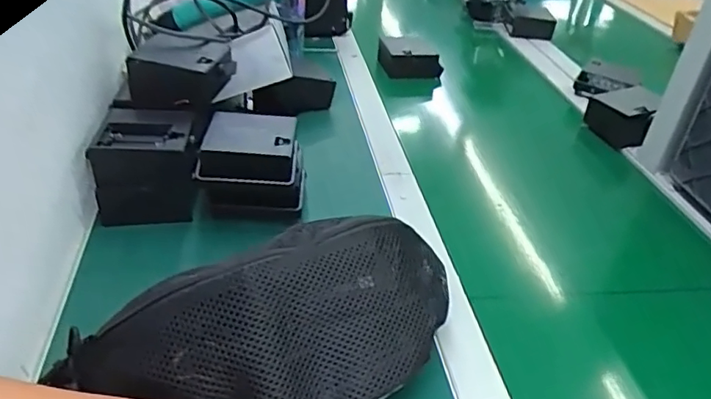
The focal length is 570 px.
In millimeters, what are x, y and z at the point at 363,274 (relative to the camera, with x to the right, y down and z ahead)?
(6, 53, 401)

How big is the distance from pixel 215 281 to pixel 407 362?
0.468ft

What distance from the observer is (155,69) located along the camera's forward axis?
1.906 feet

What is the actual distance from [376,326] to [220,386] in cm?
11.1

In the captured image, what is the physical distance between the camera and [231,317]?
0.356 meters

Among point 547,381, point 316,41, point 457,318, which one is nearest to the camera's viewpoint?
point 457,318

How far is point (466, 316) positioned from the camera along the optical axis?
45.3 cm

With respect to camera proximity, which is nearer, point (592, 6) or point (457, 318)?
point (457, 318)

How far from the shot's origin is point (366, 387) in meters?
0.375

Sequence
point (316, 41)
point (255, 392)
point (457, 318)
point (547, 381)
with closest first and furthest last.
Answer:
point (255, 392)
point (457, 318)
point (316, 41)
point (547, 381)

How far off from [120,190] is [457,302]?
12.74 inches

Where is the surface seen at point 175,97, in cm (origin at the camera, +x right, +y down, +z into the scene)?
(-18.3, -10.3, 57.7)

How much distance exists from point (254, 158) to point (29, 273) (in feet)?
0.689

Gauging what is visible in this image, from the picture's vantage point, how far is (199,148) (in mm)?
525

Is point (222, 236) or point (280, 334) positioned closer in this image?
point (280, 334)

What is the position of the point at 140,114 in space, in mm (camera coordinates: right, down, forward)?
(-216, -85, 570)

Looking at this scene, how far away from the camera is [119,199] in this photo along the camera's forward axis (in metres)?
0.533

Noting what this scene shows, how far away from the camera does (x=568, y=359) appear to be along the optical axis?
1.059m

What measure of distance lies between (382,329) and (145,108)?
13.64 inches

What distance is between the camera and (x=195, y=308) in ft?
1.176

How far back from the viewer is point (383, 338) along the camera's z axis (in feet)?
1.294

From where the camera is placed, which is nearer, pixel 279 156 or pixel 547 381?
pixel 279 156

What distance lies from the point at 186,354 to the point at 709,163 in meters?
0.583
